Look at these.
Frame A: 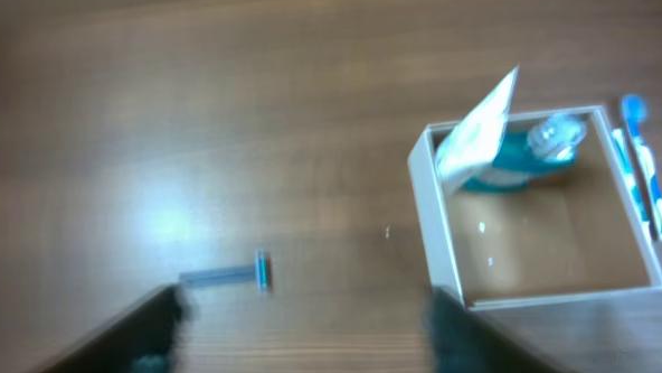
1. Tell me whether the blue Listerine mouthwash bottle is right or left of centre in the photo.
right
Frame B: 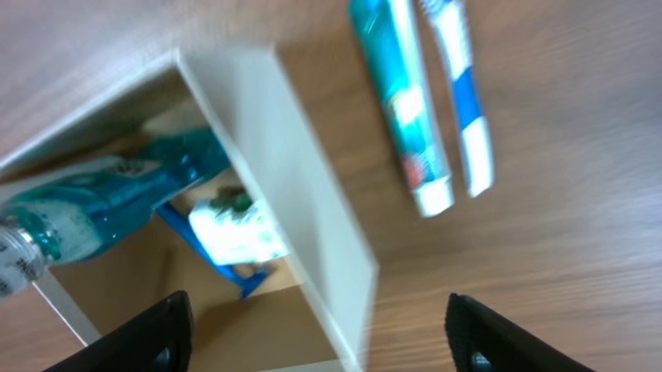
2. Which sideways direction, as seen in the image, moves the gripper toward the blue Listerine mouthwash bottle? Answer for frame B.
left
